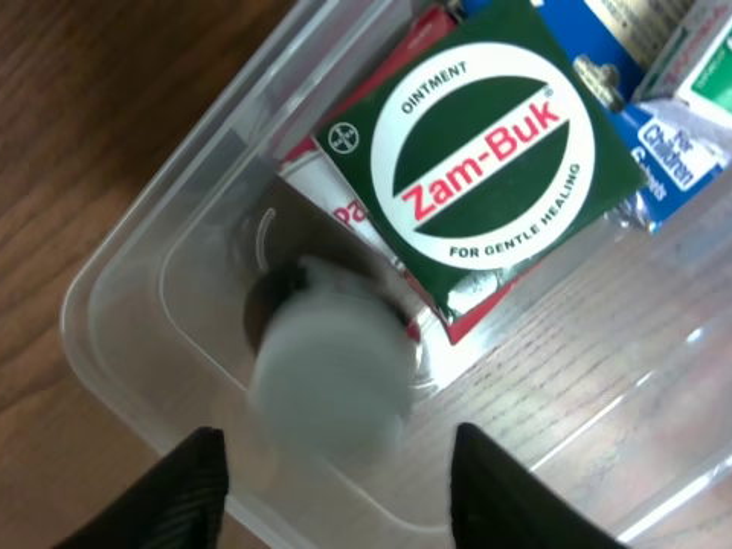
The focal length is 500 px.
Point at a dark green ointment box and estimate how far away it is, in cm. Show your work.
Location: (479, 153)
Endpoints: (380, 230), (581, 84)
Size in pixels = √((581 − 380)² + (230 − 84)²) = 248 px
Real size ≈ 6.1 cm
Depth = focal length × real size ÷ size in pixels = 500 × 6.1 ÷ 248 = 12.3 cm
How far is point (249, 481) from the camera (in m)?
0.226
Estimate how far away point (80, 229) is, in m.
0.203
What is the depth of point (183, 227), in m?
0.201
